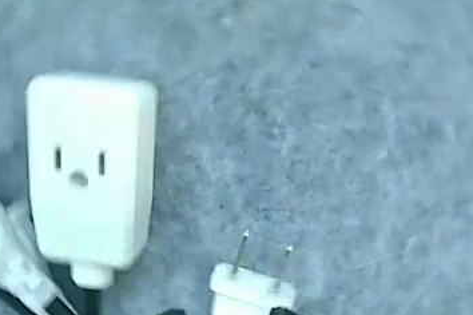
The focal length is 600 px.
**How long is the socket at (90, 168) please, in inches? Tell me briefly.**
The real-world length of the socket at (90, 168) comes to approximately 2.3 inches.

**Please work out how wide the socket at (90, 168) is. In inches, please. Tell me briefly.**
The estimated width of the socket at (90, 168) is 1.3 inches.

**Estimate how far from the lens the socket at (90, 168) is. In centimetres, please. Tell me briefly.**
Seen from the camera, the socket at (90, 168) lies at a depth of 15.4 centimetres.

